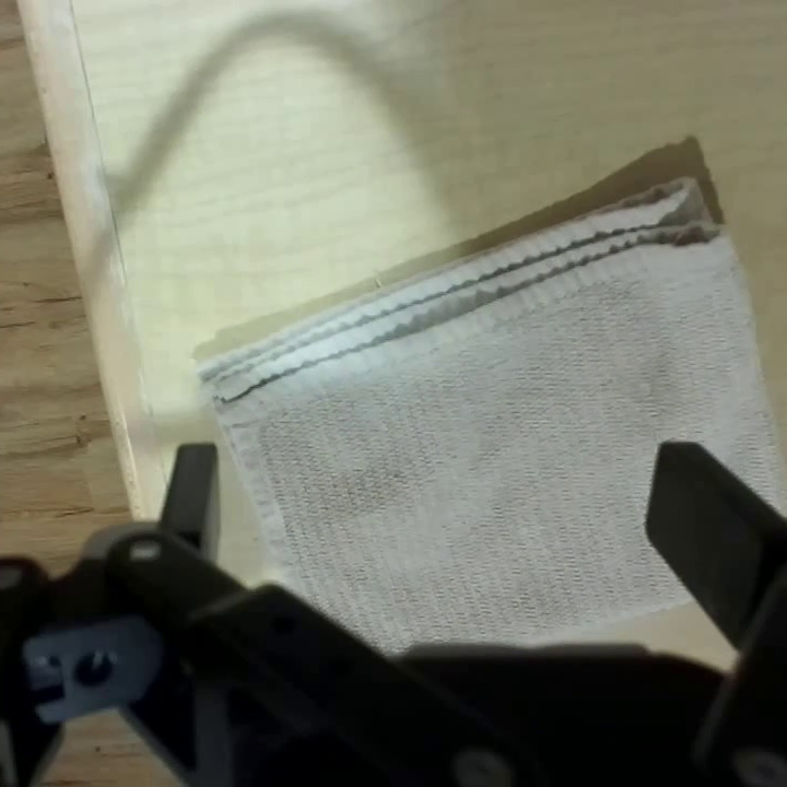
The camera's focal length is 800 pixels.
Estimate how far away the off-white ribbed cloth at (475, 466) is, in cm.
32.4
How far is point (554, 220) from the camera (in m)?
0.31
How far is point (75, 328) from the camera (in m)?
1.18
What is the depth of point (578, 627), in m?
0.37
